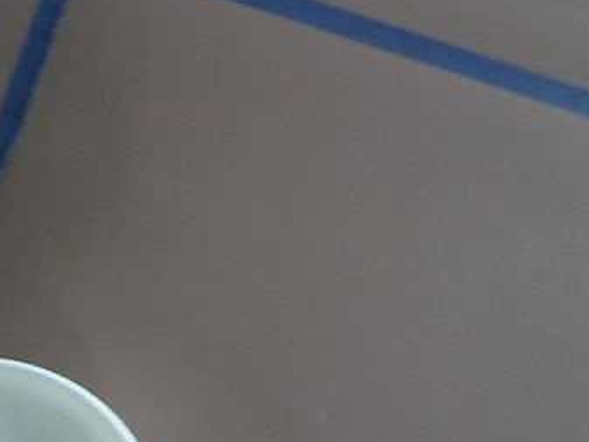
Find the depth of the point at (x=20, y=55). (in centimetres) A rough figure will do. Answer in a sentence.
From the lens, the point at (x=20, y=55) is about 28 centimeters away.
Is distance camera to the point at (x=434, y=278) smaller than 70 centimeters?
Yes
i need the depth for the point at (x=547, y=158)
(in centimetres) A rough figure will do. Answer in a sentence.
The distance between the lens and the point at (x=547, y=158) is 32 centimeters.
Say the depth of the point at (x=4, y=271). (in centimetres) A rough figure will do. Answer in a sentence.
The range from the camera to the point at (x=4, y=271) is 28 centimeters.
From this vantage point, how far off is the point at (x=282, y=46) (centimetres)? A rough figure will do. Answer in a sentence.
Judging by eye, the point at (x=282, y=46) is 30 centimeters from the camera.
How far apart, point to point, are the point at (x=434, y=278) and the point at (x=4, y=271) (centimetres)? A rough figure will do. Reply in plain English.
Straight-line distance, the point at (x=434, y=278) to the point at (x=4, y=271): 15 centimeters.
